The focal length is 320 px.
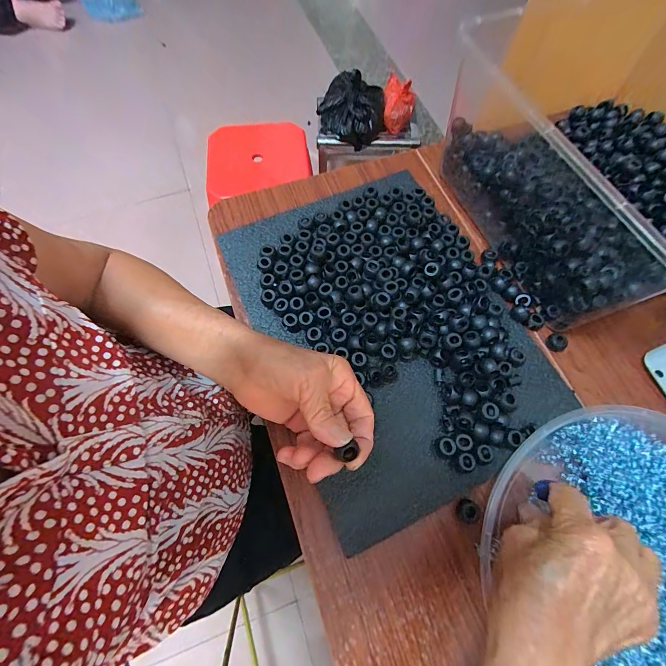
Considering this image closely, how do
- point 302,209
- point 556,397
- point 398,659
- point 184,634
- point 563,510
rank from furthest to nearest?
point 184,634
point 302,209
point 556,397
point 398,659
point 563,510

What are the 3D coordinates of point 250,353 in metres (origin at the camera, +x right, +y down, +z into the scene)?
(-0.061, 0.015, 0.236)

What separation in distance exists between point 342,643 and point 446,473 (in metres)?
0.15

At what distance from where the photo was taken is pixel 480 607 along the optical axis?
0.25m

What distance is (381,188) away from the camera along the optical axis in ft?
1.25

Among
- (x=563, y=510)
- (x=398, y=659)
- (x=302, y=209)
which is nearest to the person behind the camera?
(x=563, y=510)

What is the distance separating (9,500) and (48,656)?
0.08m

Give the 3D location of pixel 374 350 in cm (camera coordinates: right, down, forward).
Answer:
(4.0, 1.7, 30.4)

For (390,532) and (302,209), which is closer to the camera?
(390,532)

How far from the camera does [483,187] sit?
1.129 ft

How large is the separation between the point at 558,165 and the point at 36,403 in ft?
1.47

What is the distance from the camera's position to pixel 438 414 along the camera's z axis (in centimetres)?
29.0

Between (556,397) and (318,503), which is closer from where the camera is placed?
(318,503)

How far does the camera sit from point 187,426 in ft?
0.95

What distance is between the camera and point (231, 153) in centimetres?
79.8

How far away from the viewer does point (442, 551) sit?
261 mm

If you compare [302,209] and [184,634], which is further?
[184,634]

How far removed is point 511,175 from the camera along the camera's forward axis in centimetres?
30.5

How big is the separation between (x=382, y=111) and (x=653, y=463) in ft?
3.17

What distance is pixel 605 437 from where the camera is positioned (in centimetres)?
27.1

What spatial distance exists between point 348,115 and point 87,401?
3.057ft

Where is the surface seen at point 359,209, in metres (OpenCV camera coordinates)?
(0.030, -0.139, 0.362)

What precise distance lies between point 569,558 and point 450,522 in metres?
0.10
